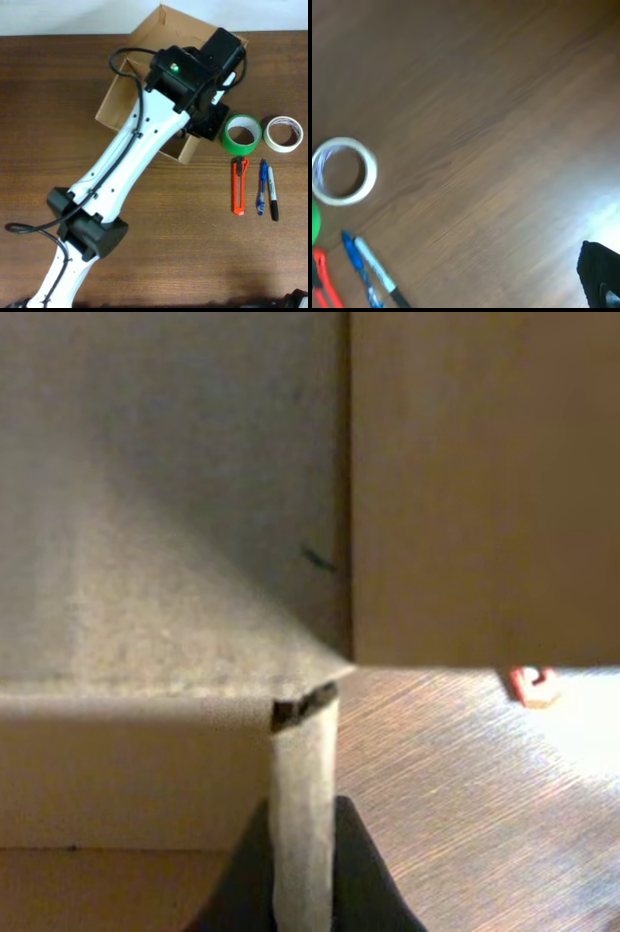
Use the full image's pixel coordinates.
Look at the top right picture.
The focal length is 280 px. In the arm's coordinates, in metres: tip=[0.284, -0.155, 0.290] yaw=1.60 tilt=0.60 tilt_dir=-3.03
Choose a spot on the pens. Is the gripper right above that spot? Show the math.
Pens: pixel (359, 270)
Going straight down, the gripper lands at: (462, 213)
Offset right in the image ≈ -0.142 m
Offset up in the image ≈ -0.079 m
Image right, in the arm's axes = (cos(yaw), sin(yaw)) = (cos(1.60), sin(1.60)) = (-0.029, 1.000)
Image up, in the arm's axes = (-sin(yaw), cos(yaw)) = (-1.000, -0.029)
Move = offset right * image right + offset up * image up = -0.142 * (-0.029, 1.000) + (-0.079) * (-1.000, -0.029) = (0.083, -0.140) m
New position = tip + move = (0.284, -0.155) + (0.083, -0.140) = (0.367, -0.295) m
Distance to move = sqrt(0.083^2 + (-0.140)^2) = 0.163 m
Lined up (within 0.02 m)? 0.163 >= 0.02, so no
